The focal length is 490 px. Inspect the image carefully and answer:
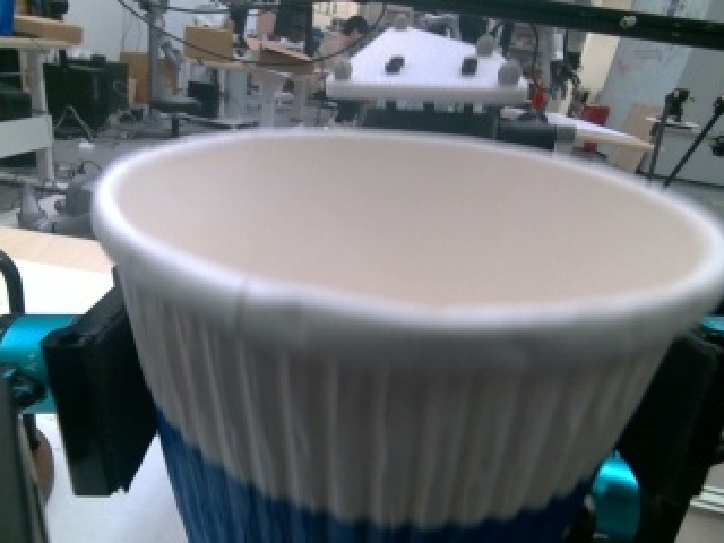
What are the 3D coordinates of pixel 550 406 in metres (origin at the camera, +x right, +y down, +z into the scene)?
(0.018, 0.013, 0.050)

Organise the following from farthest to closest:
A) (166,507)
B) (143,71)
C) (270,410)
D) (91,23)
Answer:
1. (143,71)
2. (91,23)
3. (166,507)
4. (270,410)

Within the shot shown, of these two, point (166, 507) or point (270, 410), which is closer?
point (270, 410)

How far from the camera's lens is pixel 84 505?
0.248 meters

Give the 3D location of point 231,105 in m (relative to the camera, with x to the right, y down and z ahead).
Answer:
(-1.178, -1.502, 4.348)

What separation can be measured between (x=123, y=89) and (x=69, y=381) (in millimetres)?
4338

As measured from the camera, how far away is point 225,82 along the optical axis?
13.916 ft

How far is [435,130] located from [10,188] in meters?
2.759

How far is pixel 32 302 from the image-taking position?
0.409 m

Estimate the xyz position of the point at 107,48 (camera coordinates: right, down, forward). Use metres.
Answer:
(-1.962, -1.721, 3.621)

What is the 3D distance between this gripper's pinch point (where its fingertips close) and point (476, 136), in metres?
0.061

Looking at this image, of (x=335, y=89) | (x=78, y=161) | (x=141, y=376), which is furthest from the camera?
(x=78, y=161)

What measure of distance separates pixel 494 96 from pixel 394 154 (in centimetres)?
4.0

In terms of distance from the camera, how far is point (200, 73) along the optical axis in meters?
4.065

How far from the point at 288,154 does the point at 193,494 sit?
67mm

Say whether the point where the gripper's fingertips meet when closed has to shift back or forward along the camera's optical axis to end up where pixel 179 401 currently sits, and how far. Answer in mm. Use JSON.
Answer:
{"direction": "back", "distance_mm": 57}

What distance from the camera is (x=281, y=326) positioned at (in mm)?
44

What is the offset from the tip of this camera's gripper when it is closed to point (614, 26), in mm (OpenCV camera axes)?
(443, -441, 784)

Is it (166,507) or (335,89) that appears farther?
(166,507)

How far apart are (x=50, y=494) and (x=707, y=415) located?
0.296 metres

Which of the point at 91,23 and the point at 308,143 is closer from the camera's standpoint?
the point at 308,143

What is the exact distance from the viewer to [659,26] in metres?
0.885

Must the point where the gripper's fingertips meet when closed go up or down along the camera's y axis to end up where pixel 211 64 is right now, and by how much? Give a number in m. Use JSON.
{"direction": "up", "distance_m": 1.028}

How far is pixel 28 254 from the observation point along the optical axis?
0.494m

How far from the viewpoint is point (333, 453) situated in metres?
0.051

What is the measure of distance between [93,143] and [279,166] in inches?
142.23

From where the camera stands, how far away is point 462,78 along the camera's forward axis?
13.2cm
